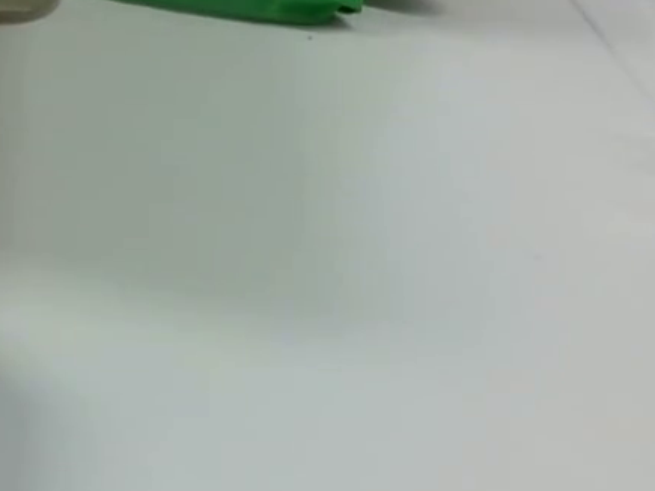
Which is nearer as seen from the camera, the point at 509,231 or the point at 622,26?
the point at 509,231

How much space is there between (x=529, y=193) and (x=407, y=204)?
2.56 inches

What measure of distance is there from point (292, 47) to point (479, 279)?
17.2 cm

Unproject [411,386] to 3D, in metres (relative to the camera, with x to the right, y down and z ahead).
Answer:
(0.025, 0.042, 0.418)

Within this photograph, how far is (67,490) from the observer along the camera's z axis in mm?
326

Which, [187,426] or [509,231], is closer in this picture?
[187,426]

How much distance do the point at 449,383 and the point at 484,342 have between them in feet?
0.11

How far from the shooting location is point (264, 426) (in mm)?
375

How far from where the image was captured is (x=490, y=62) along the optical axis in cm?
67.6

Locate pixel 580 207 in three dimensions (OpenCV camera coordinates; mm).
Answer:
(98, -14, 568)

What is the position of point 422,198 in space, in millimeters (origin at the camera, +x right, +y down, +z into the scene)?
(35, -18, 531)

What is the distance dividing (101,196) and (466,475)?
0.15m

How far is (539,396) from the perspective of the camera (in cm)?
43.7

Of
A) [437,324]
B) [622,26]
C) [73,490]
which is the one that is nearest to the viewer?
[73,490]

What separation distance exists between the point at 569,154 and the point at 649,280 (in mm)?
96

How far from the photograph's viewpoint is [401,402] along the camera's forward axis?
0.41 m

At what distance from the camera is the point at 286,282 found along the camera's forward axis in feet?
1.46

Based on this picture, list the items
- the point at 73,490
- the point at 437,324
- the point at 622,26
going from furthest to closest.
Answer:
the point at 622,26
the point at 437,324
the point at 73,490

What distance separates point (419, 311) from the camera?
0.46 m

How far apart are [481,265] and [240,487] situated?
0.574 feet

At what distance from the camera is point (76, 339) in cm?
38.0

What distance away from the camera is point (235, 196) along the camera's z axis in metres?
0.48
